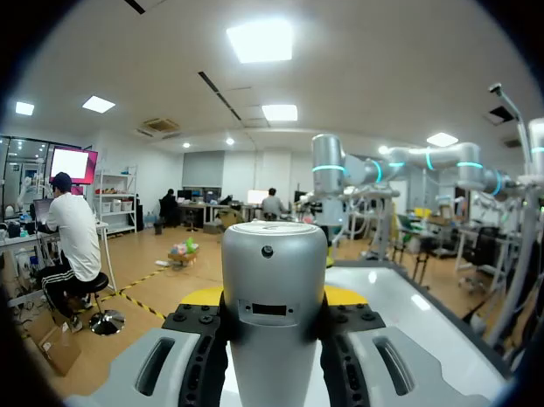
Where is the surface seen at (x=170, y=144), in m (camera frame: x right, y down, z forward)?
(-2.912, -1.711, 4.584)

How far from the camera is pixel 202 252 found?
3.051 metres

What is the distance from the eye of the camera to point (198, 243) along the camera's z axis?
12.007 ft

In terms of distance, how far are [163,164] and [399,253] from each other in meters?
6.454

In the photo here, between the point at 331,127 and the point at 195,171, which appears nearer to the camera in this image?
the point at 331,127

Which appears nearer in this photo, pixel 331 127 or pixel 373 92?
pixel 373 92

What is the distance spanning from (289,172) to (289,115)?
75.63 inches

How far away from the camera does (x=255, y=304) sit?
7.1 cm

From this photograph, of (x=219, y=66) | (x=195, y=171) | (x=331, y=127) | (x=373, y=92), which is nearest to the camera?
(x=219, y=66)

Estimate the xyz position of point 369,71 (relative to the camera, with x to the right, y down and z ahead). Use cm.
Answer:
(117.2, -163.9, 159.9)

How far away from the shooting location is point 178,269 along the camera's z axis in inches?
87.39

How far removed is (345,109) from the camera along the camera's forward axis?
2.765 metres

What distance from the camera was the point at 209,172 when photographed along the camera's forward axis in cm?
540.0

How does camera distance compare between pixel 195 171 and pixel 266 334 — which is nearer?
pixel 266 334

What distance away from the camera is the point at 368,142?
399.1cm

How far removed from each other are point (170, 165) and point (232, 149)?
2085 millimetres

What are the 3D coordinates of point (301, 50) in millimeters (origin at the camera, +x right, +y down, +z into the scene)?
(300, -1672, 1479)

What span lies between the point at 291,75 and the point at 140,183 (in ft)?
14.944

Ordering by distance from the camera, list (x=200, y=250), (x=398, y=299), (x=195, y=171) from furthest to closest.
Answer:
1. (x=195, y=171)
2. (x=200, y=250)
3. (x=398, y=299)

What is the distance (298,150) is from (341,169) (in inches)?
184.46

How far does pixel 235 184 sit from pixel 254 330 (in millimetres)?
5341

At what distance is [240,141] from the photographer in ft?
15.471

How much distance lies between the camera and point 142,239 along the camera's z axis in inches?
129.38
